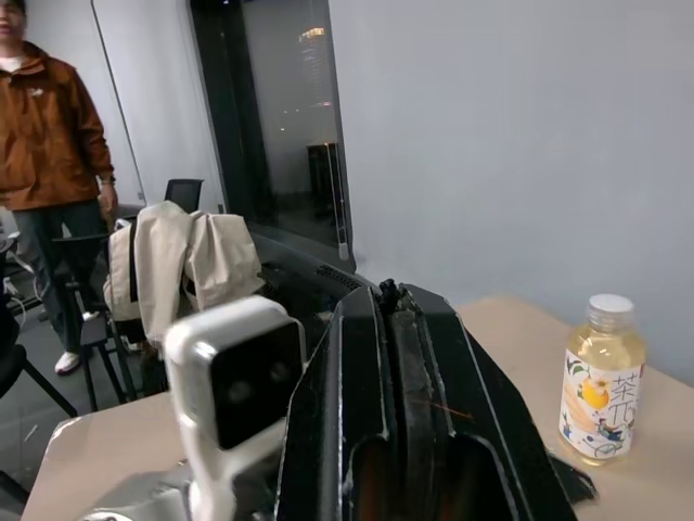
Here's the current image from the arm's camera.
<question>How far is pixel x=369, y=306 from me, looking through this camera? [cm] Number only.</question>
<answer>8.1</answer>
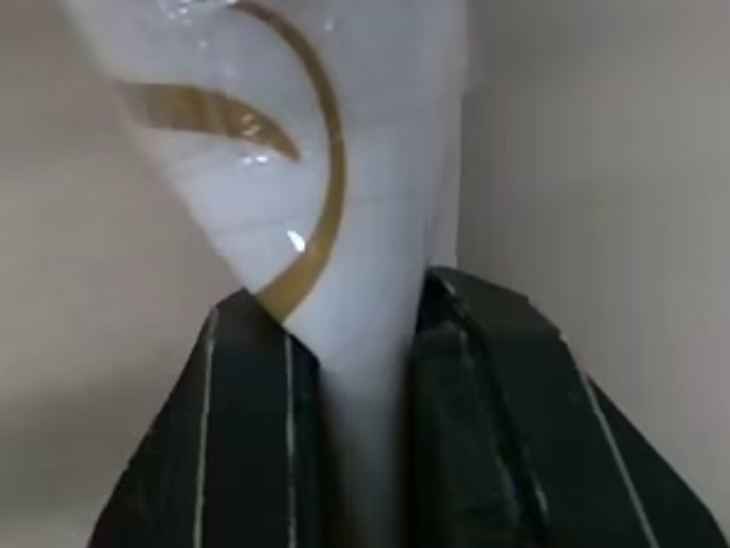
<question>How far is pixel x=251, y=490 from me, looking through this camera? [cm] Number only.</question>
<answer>6.3</answer>
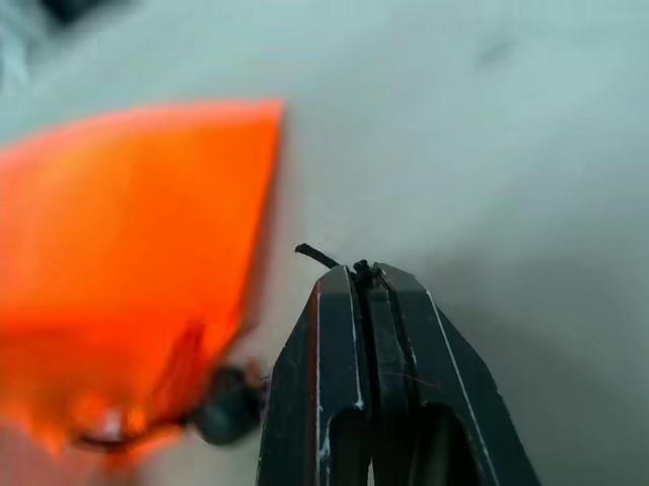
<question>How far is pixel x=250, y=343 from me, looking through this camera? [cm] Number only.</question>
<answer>11.4</answer>
